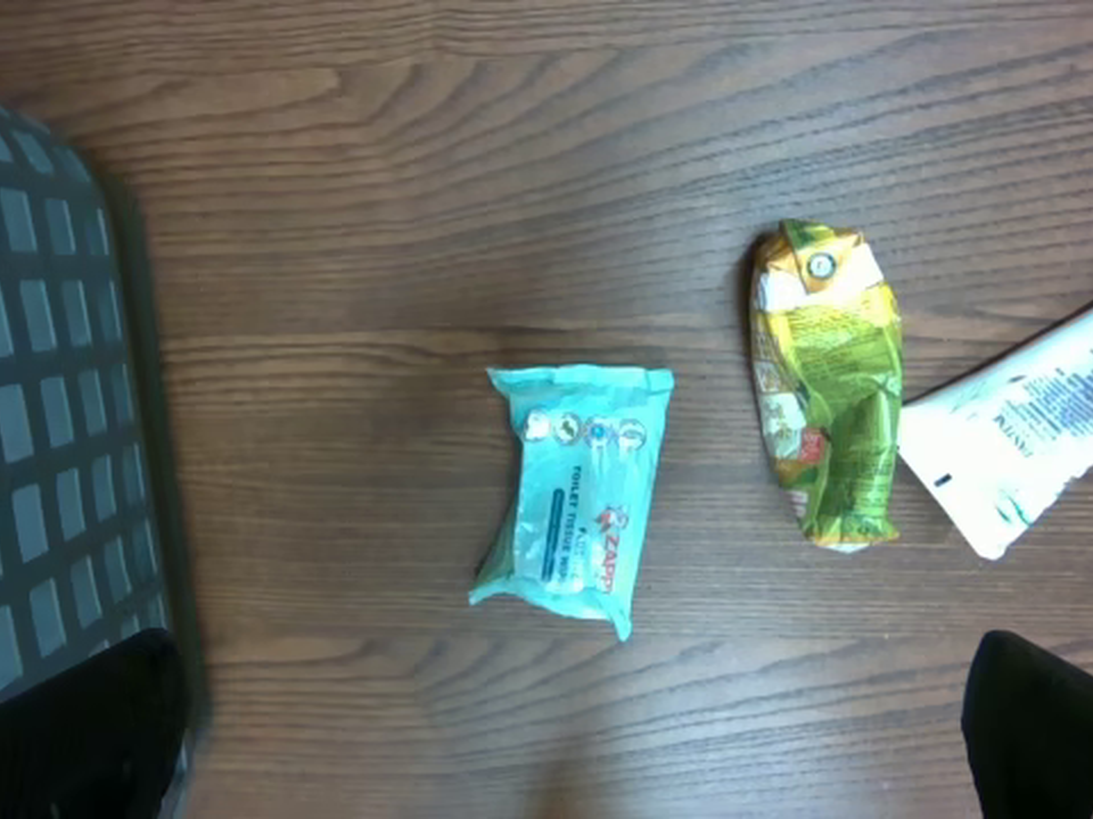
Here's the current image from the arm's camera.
Operator: The green packet @ (827,381): how wide? Roughly is fine.
Robot: approximately 3 inches
Operator: How far apart, point to point, are the teal packet @ (572,515) and the green packet @ (827,381)? Roughly is fine.
Robot: approximately 5 inches
Operator: The green packet @ (827,381), length end to end? Roughly is fine.
Robot: approximately 5 inches
